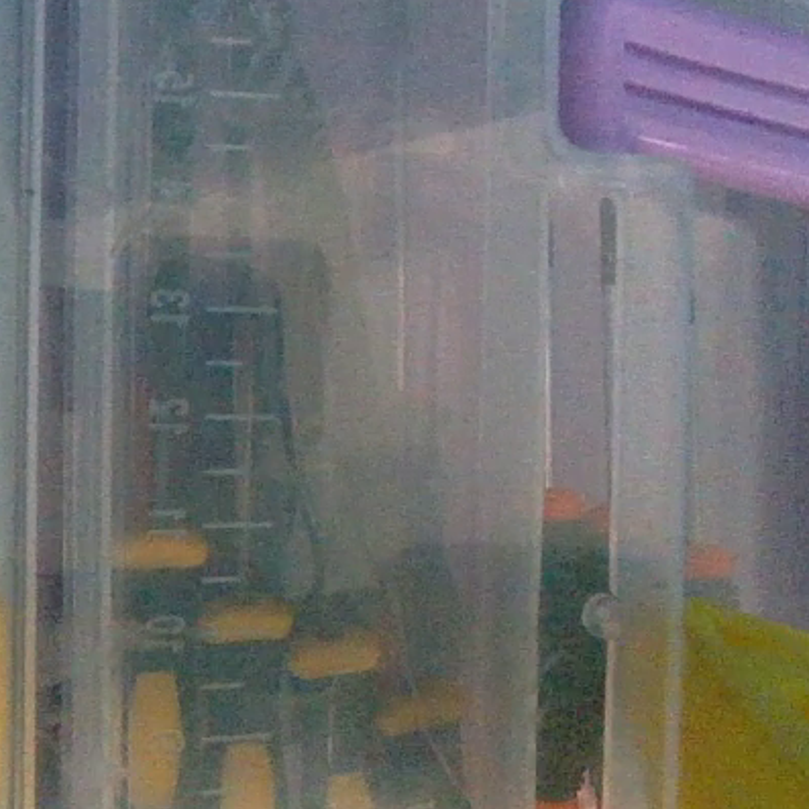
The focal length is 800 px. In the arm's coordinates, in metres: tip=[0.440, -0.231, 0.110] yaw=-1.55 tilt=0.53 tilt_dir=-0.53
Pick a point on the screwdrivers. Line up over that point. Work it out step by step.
Screwdrivers: pixel (239, 720)
Spot straight below the gripper: (310, 642)
Error right in the image ≈ -0.011 m
Error up in the image ≈ -0.004 m
Image right, in the arm's axes = (cos(yaw), sin(yaw)) = (cos(-1.55), sin(-1.55)) = (0.021, -1.000)
Image up, in the arm's axes = (-sin(yaw), cos(yaw)) = (1.000, 0.021)
Move = error right · image right + error up · image up = -0.011 · (0.021, -1.000) + (-0.004) · (1.000, 0.021) = (-0.004, 0.011) m
Target = tip + move = (0.440, -0.231) + (-0.004, 0.011) = (0.436, -0.220) m
Length of the move = √((-0.004)² + 0.011²) = 0.012 m
Lined up before the move (within 0.02 m)? 0.012 < 0.02, so yes
